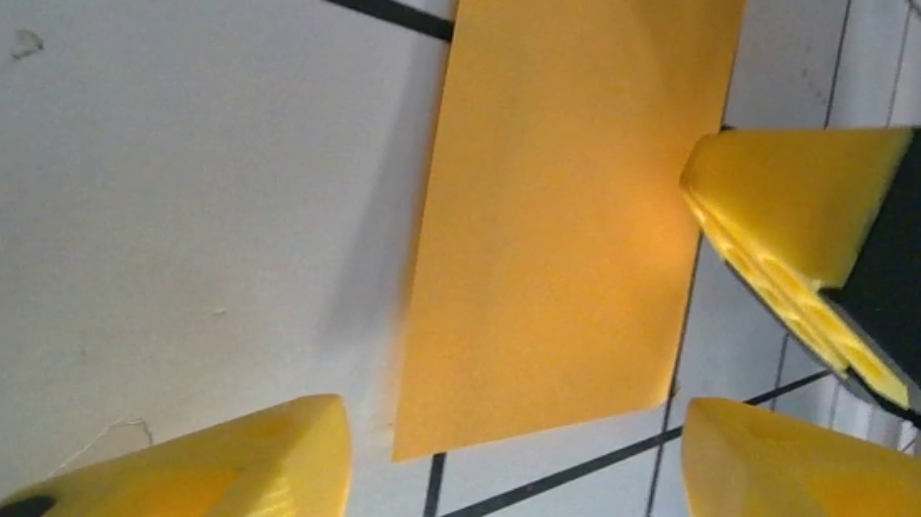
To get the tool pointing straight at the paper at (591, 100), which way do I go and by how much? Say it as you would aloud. nineteen millimetres to the right / twenty-one millimetres up
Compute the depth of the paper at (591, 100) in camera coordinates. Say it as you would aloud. one hundred fifty-six millimetres
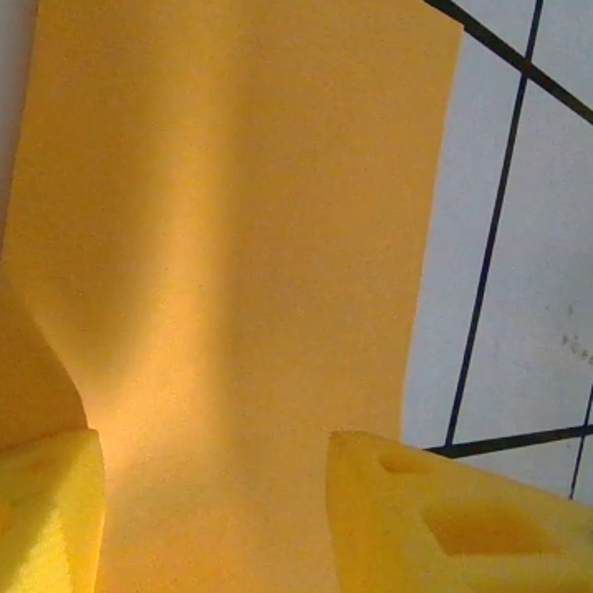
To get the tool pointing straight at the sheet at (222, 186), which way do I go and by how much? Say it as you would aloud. two millimetres to the right / thirty-one millimetres up
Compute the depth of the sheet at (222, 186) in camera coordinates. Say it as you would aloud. one hundred four millimetres
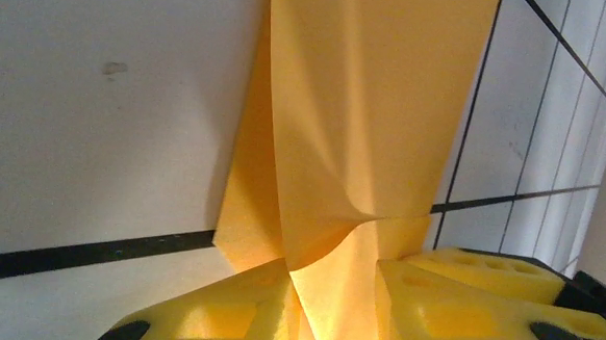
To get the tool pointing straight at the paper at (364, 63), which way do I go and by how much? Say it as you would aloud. seven millimetres to the right / thirty-nine millimetres up
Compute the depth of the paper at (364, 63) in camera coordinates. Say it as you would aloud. one hundred ten millimetres
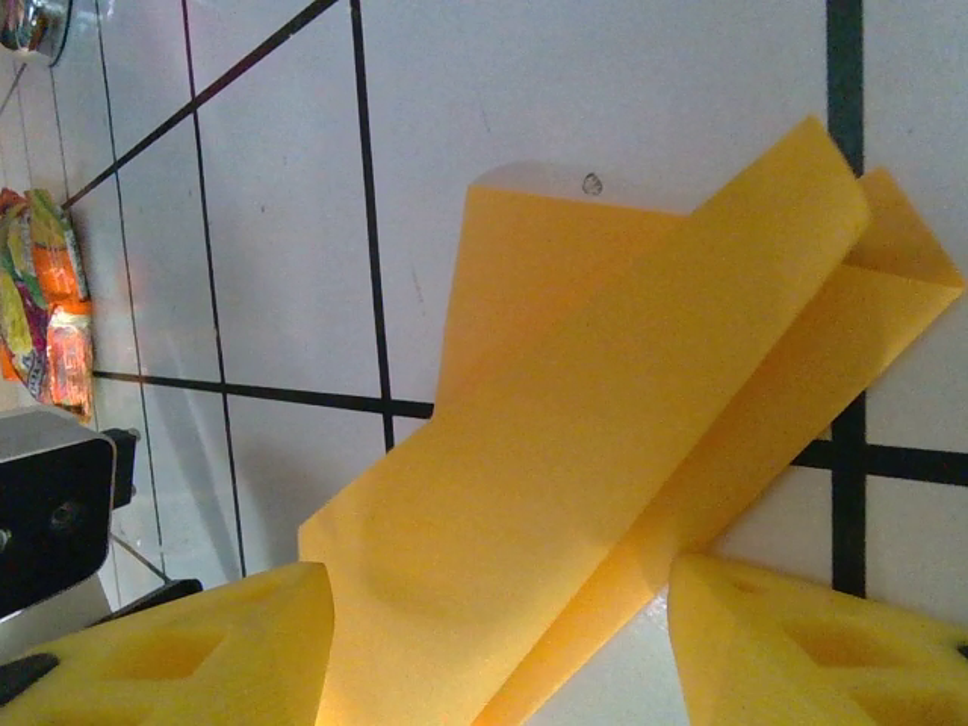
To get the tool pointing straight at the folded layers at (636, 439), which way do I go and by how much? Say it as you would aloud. twenty millimetres to the right / twenty-four millimetres up
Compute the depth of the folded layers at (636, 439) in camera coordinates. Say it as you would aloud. eighty-seven millimetres
